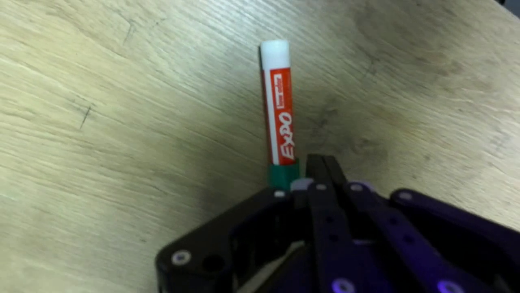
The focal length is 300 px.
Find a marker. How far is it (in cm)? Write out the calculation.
Pixel: (275, 54)
Opposite edges: (266, 115), (293, 113)
Size in pixels = sqrt((293 - 266)^2 + (115 - 113)^2) = 27 px
True size: about 1.7 cm
Depth = focal length * true size / size in pixels = 300 * 1.7 / 27 = 18.9 cm
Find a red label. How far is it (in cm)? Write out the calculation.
Pixel: (280, 74)
Opposite edges: (279, 69), (286, 164)
Size in pixels = sqrt((286 - 279)^2 + (164 - 69)^2) = 95 px
True size: about 6.3 cm
Depth = focal length * true size / size in pixels = 300 * 6.3 / 95 = 19.9 cm
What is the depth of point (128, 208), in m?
0.218
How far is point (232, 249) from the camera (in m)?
0.093
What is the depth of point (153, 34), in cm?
18.9
